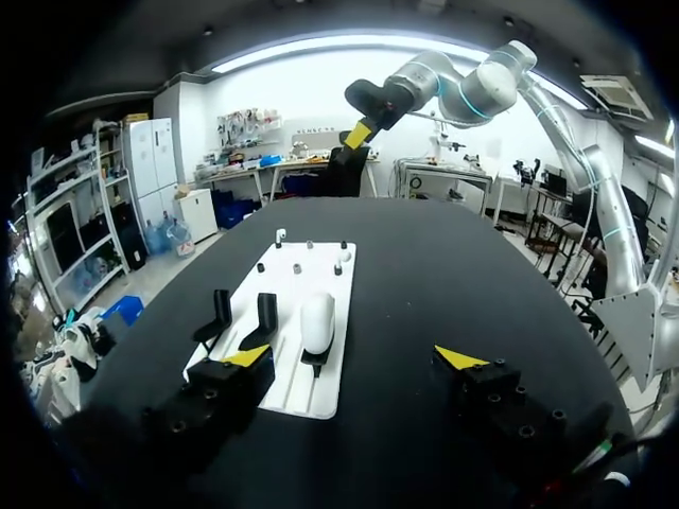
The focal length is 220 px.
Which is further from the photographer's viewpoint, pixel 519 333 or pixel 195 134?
pixel 195 134

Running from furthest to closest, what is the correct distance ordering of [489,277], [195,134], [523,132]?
1. [195,134]
2. [523,132]
3. [489,277]

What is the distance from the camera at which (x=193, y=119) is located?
2277 mm

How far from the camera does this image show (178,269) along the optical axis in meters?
1.799

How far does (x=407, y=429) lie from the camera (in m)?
0.139

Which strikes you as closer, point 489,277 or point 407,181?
point 489,277

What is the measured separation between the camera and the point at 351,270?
1.067 ft

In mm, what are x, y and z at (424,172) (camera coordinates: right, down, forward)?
(707, -964, 2054)

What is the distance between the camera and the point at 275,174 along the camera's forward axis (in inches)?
98.27

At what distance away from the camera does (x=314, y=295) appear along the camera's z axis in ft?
0.598

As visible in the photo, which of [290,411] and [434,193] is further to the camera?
[434,193]

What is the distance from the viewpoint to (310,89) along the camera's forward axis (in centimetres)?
232.5

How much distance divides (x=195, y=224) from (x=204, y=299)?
263.8cm

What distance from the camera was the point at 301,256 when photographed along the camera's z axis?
1.184 ft

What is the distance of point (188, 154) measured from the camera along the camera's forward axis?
2411 mm

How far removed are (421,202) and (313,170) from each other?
87.91 inches

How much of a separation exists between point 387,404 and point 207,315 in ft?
0.803

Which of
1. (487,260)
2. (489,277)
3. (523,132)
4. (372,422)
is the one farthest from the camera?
(523,132)

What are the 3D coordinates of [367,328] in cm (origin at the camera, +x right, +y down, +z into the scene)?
(1.4, 6.7, 23.9)

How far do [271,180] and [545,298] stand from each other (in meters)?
3.221

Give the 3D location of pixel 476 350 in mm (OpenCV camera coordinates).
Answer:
(130, 89, 202)

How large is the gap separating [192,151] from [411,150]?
3.305m

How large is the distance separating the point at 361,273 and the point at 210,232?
2.846 metres
